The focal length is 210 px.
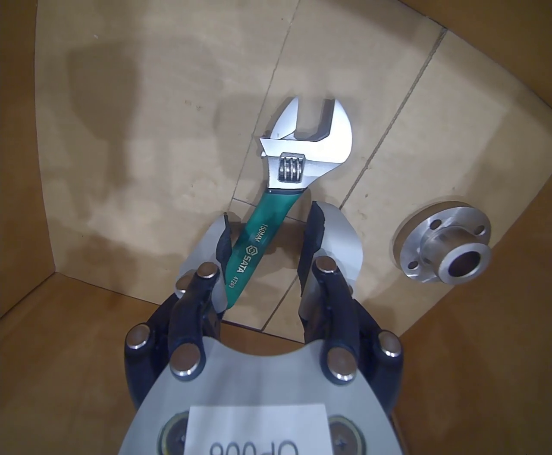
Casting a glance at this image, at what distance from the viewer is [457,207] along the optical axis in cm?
10.4

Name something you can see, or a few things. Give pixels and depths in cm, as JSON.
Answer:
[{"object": "adjustable wrench", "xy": [277, 190], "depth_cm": 10.6}, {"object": "small metal flange", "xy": [444, 248], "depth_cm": 10.5}]

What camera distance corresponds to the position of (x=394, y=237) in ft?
0.392

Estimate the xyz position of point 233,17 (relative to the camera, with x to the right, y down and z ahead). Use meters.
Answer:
(-0.013, -0.080, 0.077)

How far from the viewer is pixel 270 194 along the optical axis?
108 millimetres

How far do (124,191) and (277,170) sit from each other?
0.087 m

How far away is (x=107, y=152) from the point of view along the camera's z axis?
106 millimetres

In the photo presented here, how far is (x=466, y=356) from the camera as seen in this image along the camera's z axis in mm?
103

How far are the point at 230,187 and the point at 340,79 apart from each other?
0.236 feet

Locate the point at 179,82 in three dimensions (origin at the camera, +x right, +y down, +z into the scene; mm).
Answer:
(-39, -61, 90)

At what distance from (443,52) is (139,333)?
0.159m

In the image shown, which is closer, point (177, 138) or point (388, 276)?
point (177, 138)

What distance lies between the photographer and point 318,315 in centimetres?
7.4

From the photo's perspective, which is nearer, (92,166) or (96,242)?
(92,166)

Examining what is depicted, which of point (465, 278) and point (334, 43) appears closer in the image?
point (334, 43)

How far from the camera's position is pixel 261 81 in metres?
0.088

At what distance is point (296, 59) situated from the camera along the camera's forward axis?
0.083m
